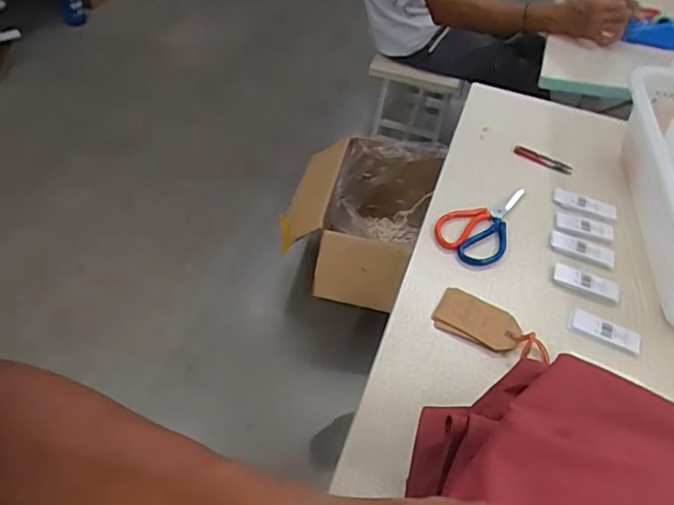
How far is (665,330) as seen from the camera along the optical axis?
0.664m

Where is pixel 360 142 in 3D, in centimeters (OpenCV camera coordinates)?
(6.9, -32.7, 151.3)

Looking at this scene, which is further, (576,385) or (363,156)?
(363,156)

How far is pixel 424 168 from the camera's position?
4.943 ft

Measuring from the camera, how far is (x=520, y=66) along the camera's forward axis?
1.453 m

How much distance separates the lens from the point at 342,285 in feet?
4.345

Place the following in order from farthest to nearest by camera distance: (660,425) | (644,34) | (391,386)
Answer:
1. (644,34)
2. (391,386)
3. (660,425)

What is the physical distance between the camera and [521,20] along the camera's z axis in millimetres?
1144

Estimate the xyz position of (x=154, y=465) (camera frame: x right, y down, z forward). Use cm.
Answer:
(-8.7, 10.2, 24.4)

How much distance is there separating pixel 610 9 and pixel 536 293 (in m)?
0.751

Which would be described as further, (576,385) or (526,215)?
(526,215)

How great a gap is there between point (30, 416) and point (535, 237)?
668mm

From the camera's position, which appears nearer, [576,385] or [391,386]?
[576,385]

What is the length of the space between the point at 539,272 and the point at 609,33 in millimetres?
701

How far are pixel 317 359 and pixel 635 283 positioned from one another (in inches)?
41.66

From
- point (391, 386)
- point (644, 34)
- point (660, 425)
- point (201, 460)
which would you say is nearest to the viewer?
point (201, 460)

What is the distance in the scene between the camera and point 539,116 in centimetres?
92.4

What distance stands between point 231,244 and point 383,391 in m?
1.033

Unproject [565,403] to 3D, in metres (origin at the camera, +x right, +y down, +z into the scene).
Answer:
(0.178, 0.118, 0.403)

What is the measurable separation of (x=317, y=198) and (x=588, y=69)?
0.705 m

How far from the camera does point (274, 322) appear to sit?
160.4 cm

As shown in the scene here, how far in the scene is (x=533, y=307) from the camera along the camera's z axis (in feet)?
2.181

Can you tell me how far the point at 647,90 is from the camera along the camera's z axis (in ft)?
2.669
